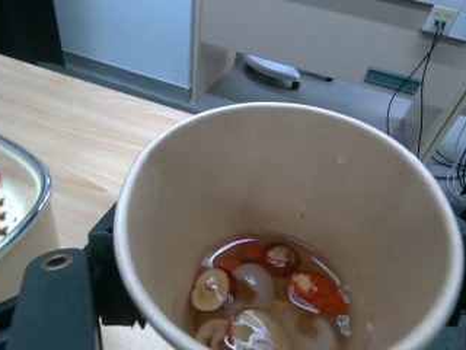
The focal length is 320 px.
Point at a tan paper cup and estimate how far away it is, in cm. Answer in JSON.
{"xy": [281, 168], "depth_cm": 11.3}
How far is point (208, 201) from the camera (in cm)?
11.0
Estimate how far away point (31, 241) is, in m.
0.140
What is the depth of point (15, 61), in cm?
51.1
